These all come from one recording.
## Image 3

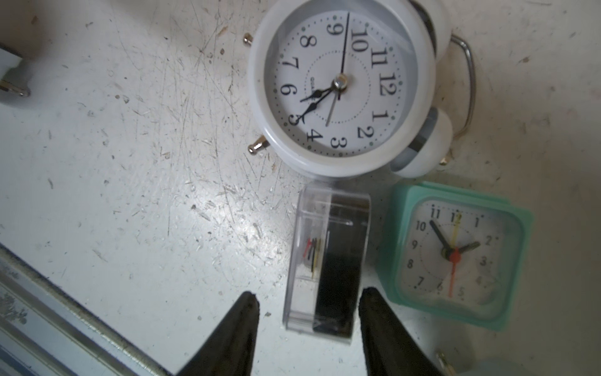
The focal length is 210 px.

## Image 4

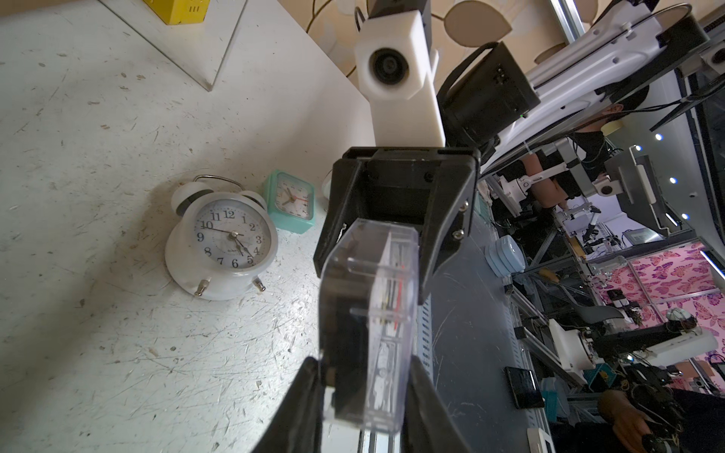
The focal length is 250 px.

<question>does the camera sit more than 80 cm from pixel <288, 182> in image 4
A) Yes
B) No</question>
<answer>B)</answer>
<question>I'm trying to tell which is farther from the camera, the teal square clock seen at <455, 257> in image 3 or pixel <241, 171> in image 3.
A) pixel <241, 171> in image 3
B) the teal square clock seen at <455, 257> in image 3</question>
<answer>A)</answer>
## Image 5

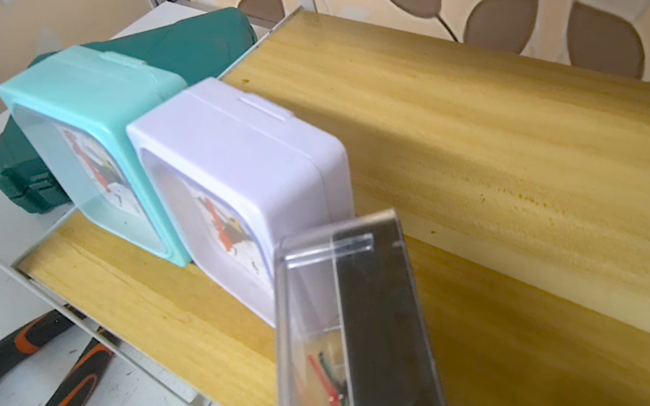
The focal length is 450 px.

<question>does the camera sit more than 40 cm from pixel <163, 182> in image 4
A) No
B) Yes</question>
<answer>A)</answer>
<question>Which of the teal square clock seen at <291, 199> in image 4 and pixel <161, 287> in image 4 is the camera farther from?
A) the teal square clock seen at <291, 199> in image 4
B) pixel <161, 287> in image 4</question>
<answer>A)</answer>
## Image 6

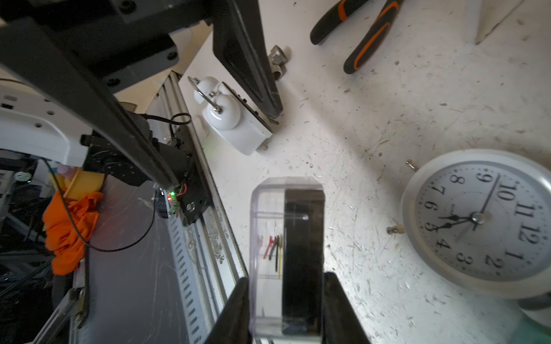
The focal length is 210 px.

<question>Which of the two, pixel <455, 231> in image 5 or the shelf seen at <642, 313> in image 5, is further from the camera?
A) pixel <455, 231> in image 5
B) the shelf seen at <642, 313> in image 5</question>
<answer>A)</answer>
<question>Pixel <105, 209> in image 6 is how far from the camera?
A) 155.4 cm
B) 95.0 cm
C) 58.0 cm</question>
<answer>C)</answer>
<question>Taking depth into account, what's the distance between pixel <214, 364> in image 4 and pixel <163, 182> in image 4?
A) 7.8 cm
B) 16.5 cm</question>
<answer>B)</answer>
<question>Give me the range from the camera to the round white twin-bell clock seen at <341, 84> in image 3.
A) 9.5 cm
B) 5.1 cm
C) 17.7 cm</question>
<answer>A)</answer>
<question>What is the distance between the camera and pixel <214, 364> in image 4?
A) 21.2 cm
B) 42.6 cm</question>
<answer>A)</answer>
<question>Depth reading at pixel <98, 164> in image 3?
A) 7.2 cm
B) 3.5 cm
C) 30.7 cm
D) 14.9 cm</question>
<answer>D)</answer>
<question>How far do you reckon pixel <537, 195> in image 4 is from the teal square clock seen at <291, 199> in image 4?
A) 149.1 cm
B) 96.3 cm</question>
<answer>A)</answer>
